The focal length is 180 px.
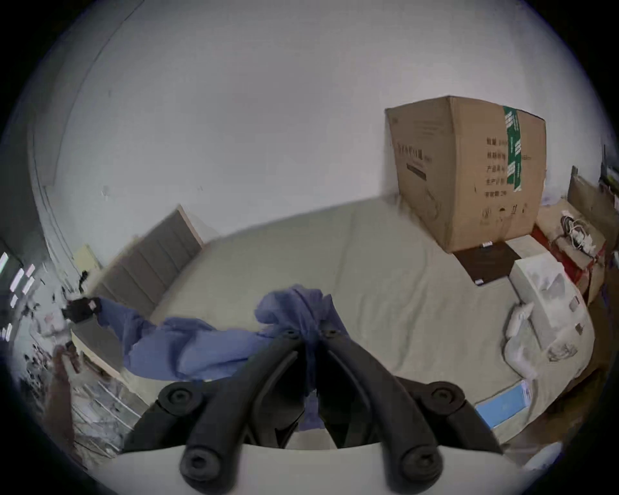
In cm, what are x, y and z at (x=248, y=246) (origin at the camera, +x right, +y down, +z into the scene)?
(-34.7, -0.6, 101.2)

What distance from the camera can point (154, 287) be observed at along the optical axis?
0.846 m

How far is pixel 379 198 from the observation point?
1023 millimetres

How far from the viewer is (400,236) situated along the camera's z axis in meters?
0.680

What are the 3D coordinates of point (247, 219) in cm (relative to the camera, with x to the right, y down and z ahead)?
(-44.0, -20.1, 123.7)

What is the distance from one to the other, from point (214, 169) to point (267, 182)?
37.9 centimetres

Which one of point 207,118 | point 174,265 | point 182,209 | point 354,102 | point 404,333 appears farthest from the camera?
point 182,209

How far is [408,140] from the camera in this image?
0.641 metres

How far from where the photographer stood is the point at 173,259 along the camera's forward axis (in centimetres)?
104.1

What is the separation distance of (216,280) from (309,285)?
51.5cm

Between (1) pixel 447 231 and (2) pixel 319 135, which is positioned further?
(2) pixel 319 135

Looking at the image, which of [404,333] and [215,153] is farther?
[215,153]

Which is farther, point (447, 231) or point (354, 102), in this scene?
point (354, 102)

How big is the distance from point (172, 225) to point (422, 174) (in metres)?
1.534

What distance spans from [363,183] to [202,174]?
3.483 ft

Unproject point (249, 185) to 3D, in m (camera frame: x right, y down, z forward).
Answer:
(-0.384, -0.399, 1.089)

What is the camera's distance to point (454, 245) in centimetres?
51.4

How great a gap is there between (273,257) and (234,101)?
3.043 ft

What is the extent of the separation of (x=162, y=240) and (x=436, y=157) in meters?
1.524

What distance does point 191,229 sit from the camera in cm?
125.5

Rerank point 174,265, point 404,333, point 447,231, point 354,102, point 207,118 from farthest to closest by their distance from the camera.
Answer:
point 174,265, point 207,118, point 354,102, point 447,231, point 404,333

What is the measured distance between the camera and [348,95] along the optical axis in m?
0.729

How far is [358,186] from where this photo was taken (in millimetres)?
1031
